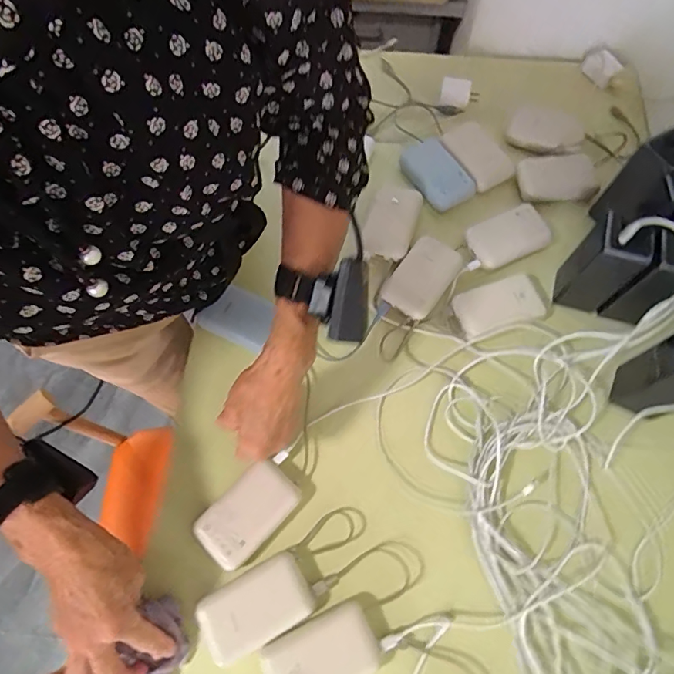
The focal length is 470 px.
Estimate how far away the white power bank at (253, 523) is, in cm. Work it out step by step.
Edges: (207, 553), (285, 475)
True size ≈ 11.4 cm
Size in pixels = √((285 - 207)² + (553 - 475)²) = 110 px
Depth = focal length · true size / size in pixels = 470 · 11.4 / 110 = 48.7 cm
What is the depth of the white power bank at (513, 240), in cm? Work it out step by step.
Edges: (471, 252), (544, 219)
True size ≈ 10.2 cm
Size in pixels = √((544 - 471)² + (252 - 219)²) = 80 px
Depth = focal length · true size / size in pixels = 470 · 10.2 / 80 = 59.9 cm
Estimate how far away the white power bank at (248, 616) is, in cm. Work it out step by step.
Edges: (203, 641), (305, 579)
True size ≈ 11.6 cm
Size in pixels = √((305 - 203)² + (641 - 579)²) = 119 px
Depth = focal length · true size / size in pixels = 470 · 11.6 / 119 = 45.8 cm
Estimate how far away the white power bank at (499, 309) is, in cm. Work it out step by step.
Edges: (457, 320), (539, 293)
True size ≈ 10.4 cm
Size in pixels = √((539 - 457)² + (320 - 293)²) = 86 px
Depth = focal length · true size / size in pixels = 470 · 10.4 / 86 = 56.8 cm
